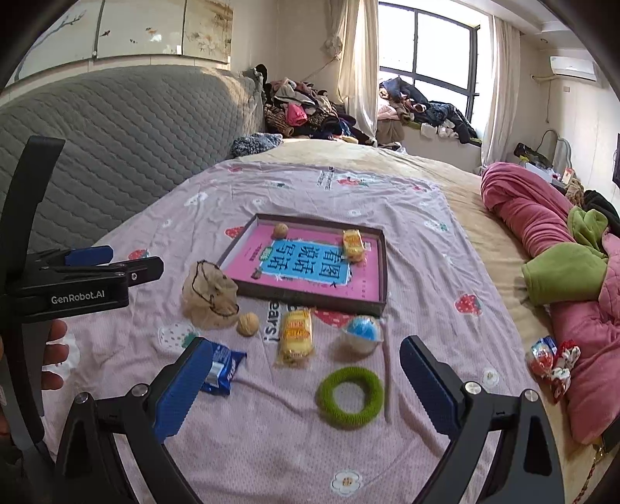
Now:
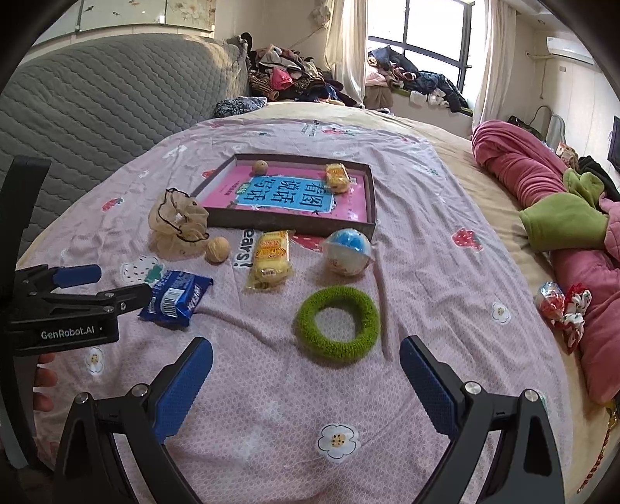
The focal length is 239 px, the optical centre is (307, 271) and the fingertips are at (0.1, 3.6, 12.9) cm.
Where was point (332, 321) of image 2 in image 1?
[346, 393]
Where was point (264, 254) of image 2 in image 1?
[291, 335]
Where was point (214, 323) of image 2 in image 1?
[250, 392]
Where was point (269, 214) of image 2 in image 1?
[293, 290]
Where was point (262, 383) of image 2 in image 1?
[292, 441]
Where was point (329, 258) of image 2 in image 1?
[346, 343]
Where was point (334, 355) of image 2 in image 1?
[347, 422]
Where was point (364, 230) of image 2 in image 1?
[376, 308]
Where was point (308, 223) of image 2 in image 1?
[327, 298]
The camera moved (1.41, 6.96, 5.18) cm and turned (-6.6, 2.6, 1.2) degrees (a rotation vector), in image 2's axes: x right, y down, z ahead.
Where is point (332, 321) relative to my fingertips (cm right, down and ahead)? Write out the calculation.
In image 1: (346, 393)
Lens distortion: too large to triangulate
Estimated depth ≈ 22.9 cm
Right of the camera = (x - centre x) × depth / focal length = (332 - 307) × 22.9 / 239 = 2.4 cm
Down from the camera = (y - centre y) × depth / focal length = (321 - 271) × 22.9 / 239 = 4.8 cm
From the fingertips = (right, down, depth) - fingertips = (2.4, 4.8, 22.9) - (0.1, 3.6, 12.9) = (2.3, 1.2, 10.0) cm
Between the fingers? no
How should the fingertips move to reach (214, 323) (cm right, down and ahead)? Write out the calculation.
In image 1: (250, 392)
Lens distortion: too large to triangulate
Estimated depth ≈ 22.3 cm
Right of the camera ≈ -9.4 cm
Down from the camera ≈ 5.2 cm
From the fingertips = (right, down, depth) - fingertips = (-9.4, 5.2, 22.3) - (0.1, 3.6, 12.9) = (-9.5, 1.6, 9.4) cm
Between the fingers? no
